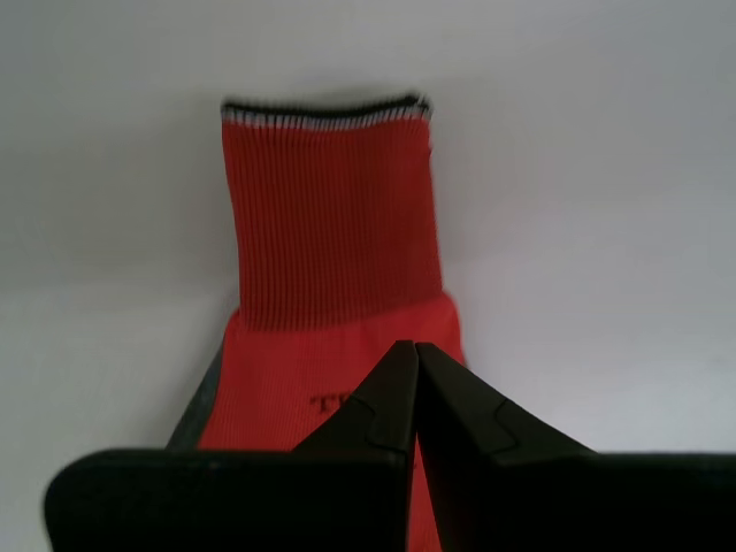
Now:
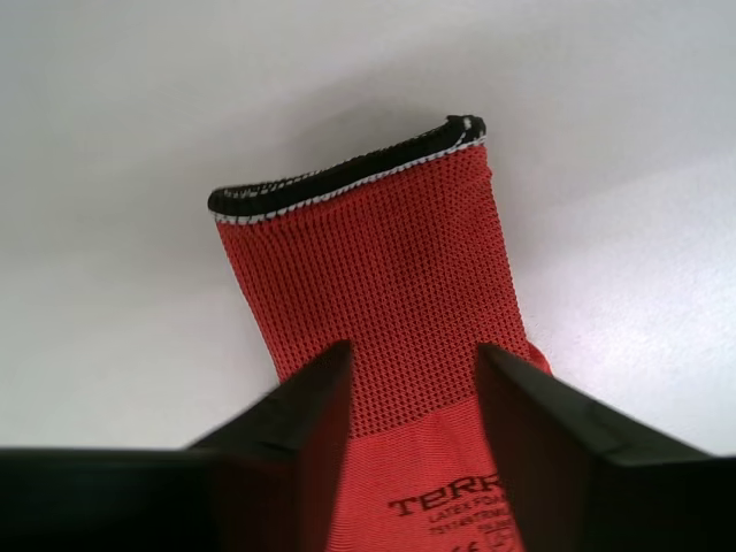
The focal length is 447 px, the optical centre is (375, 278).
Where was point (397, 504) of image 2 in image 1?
[318, 400]
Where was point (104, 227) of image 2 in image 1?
[112, 140]
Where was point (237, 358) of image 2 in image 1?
[197, 276]
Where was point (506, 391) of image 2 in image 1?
on the gripper
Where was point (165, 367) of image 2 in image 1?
[128, 274]
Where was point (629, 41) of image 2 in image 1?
[532, 95]
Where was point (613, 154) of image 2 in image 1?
[517, 167]
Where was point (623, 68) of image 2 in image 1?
[527, 111]
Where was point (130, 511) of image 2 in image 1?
on the gripper
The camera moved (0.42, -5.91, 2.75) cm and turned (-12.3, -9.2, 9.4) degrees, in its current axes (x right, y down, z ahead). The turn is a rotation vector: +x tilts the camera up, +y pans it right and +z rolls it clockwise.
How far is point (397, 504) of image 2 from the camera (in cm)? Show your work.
In image 1: (318, 400)
Lens distortion: small
Corrected for the turn = (318, 400) rotated by (12.3, 9.2, -9.4) degrees = (403, 303)
Shift in y = 303 - 504 = -201 px
Pixels from centre = 303 - 278 = 25 px
Depth = (focal length · move down - pixels from centre · move ahead) / shift = (447 · (-5.91) - 25 · 2.75) / (-201) = (-2641.77 - 68.75) / (-201) = -2710.52 / (-201) = 13.5 cm
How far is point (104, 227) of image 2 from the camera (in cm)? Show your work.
In image 1: (112, 140)
Lens distortion: small
Corrected for the turn = (112, 140) rotated by (12.3, 9.2, -9.4) degrees = (158, 84)
Shift in y = 84 - 227 = -143 px
Pixels from centre = 84 - 278 = -194 px
Depth = (focal length · move down - pixels from centre · move ahead) / shift = (447 · (-5.91) - (-194) · 2.75) / (-143) = (-2641.77 - (-533.5)) / (-143) = -2108.27 / (-143) = 14.7 cm
